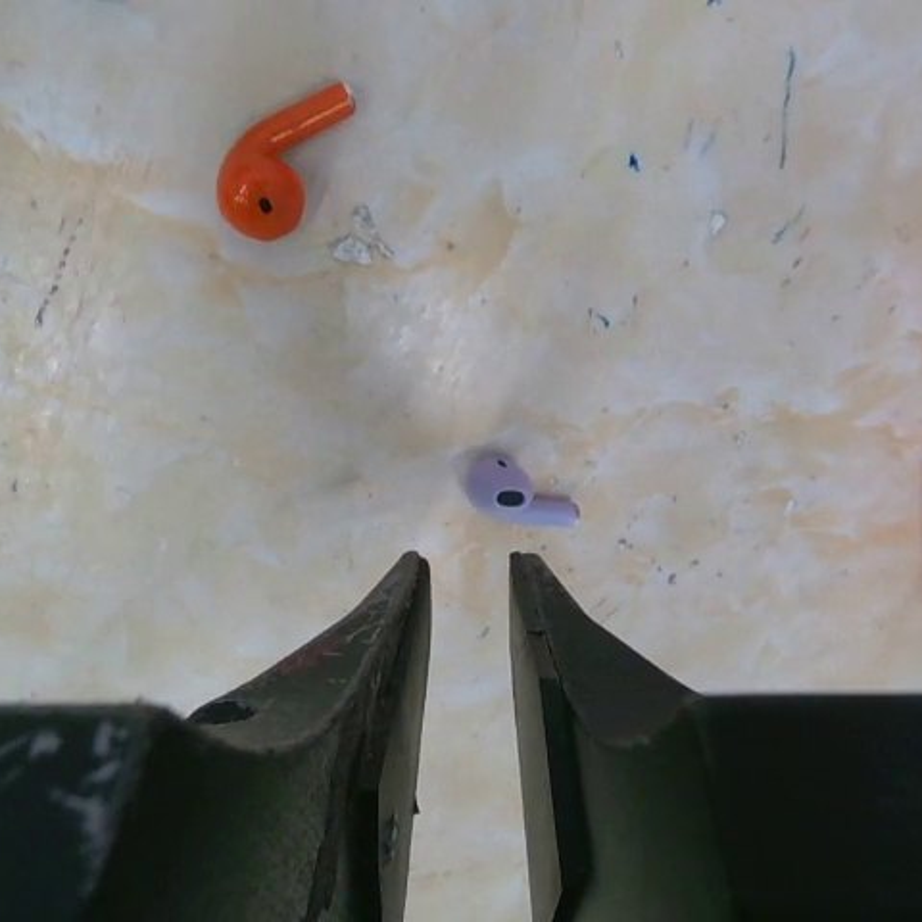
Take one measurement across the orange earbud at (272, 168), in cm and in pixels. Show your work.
Physical span ≈ 2.7 cm
Endpoints: (242, 231), (308, 96)
Span in pixels = √((308 - 242)² + (231 - 96)²) = 150 px
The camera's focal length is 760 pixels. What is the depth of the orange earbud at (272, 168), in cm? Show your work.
Depth = focal length · physical span / span in pixels = 760 · 2.7 / 150 = 13.7 cm
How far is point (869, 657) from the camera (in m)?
0.247
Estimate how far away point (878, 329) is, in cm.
19.9
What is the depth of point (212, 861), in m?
0.044
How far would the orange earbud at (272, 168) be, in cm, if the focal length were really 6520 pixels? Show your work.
Depth = focal length · physical span / span in pixels = 6520 · 2.7 / 150 = 117.4 cm
